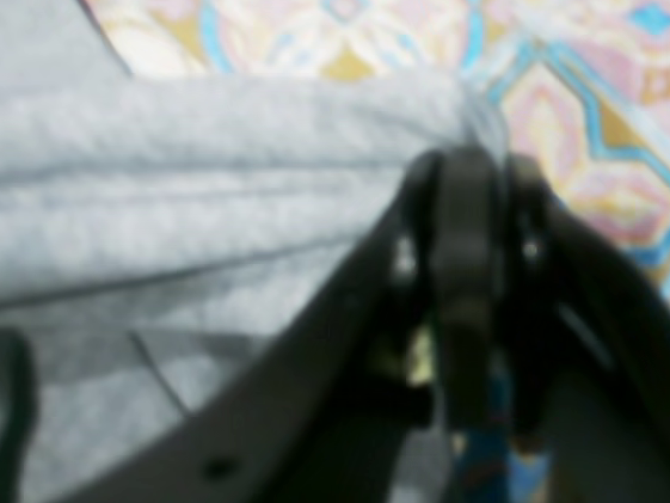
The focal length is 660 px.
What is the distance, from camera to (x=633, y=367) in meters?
0.065

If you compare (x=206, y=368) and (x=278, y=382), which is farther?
(x=206, y=368)

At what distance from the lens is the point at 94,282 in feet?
0.550

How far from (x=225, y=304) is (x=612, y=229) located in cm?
11.3

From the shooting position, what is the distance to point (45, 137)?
171 millimetres

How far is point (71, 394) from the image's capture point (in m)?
0.168

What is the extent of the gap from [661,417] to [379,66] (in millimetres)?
163

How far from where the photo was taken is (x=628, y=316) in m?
0.073

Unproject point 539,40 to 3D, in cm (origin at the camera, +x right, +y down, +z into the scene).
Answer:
(6.7, -6.9, 20.4)

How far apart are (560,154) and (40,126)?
5.48 inches

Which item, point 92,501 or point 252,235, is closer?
point 92,501

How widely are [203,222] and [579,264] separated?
0.347 feet

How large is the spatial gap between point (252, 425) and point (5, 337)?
0.124 m

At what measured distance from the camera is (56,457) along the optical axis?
6.50 inches

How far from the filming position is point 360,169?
169 millimetres

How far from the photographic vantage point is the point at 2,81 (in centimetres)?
20.4

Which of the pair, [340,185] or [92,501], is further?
[340,185]

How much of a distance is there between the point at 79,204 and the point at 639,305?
0.137 meters

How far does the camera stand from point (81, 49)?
20.6cm

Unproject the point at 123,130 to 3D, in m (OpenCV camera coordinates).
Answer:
(-0.049, -0.029, 0.171)

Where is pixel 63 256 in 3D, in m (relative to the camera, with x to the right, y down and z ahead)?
(-0.060, 0.001, 0.168)
